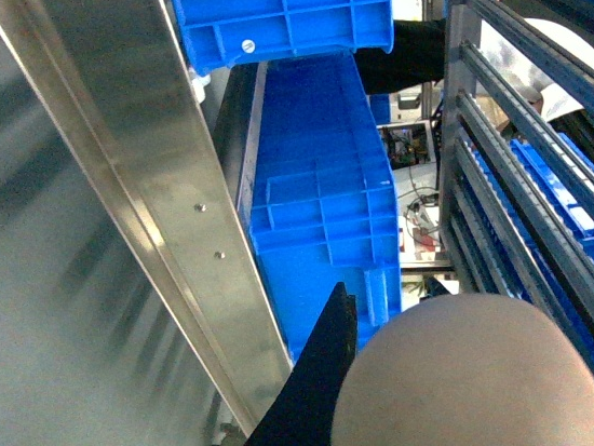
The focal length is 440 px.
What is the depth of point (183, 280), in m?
0.39
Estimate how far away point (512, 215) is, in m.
1.15
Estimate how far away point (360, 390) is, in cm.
7.4
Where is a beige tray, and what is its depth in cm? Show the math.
Position in the image: (474, 380)
Opposite edges: (350, 369), (589, 369)
Span in the image = 589 - 350 = 239 px
True span: about 4.0 cm
Distance = focal length * true span / span in the image = 440 * 4.0 / 239 = 7.4 cm
